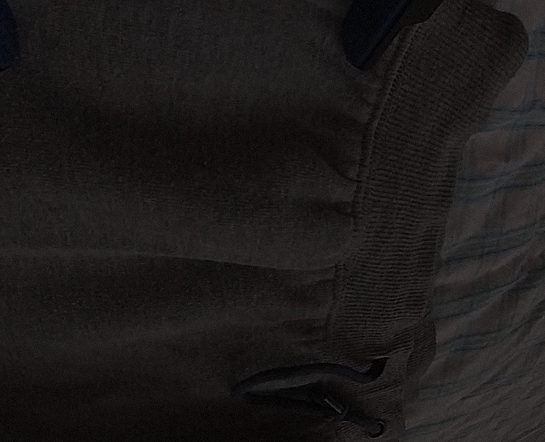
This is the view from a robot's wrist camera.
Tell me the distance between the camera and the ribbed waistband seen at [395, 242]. 13.3 cm
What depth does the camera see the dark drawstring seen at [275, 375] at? 15.5 cm
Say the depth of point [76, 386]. 14.1 cm
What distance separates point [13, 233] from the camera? 10.8 cm
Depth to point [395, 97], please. 11.0 cm
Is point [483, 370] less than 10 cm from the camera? no
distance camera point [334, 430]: 17.4 cm
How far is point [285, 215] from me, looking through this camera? 11.6 cm
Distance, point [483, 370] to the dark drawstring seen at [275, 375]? 17.2 cm
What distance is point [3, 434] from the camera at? 13.8 cm
